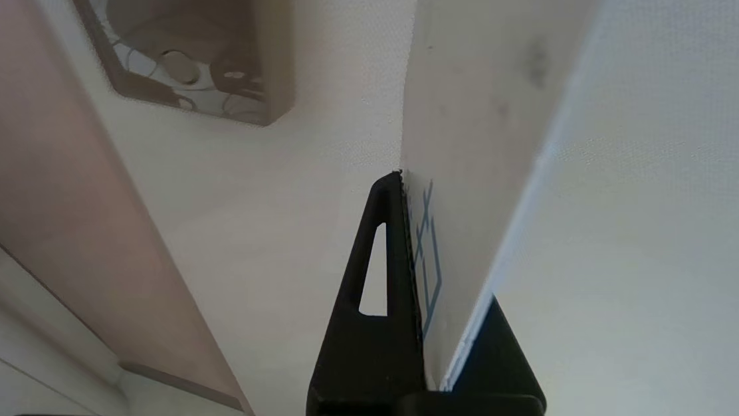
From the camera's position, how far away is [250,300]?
0.364m

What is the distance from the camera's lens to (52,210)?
16.95 inches

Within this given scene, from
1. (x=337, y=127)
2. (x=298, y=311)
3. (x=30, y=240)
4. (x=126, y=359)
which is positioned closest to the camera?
(x=337, y=127)

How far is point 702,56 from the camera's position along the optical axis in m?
0.130

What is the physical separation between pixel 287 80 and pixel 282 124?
27mm

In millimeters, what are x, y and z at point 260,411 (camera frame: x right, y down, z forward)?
(-177, 331, 688)

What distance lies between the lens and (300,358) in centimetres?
44.2

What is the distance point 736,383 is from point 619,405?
0.282 feet

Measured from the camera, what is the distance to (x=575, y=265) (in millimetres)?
216

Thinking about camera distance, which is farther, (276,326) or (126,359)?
(126,359)

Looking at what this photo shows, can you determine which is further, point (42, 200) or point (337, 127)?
point (42, 200)

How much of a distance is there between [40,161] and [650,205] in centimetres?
44.3

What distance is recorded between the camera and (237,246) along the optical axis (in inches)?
11.88

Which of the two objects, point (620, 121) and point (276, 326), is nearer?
point (620, 121)

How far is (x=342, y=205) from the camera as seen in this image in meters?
0.230

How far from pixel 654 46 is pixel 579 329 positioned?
183 mm

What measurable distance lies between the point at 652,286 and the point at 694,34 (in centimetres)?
13.4

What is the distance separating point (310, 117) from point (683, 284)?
0.196m

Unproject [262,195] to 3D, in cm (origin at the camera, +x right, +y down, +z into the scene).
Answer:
(-6.2, -0.8, 24.8)

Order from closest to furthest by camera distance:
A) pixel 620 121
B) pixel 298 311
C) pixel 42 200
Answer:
pixel 620 121 < pixel 298 311 < pixel 42 200

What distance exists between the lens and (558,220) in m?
0.196

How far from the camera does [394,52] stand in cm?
15.9

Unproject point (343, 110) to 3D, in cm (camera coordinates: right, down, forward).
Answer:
(-1.1, -4.2, 18.4)
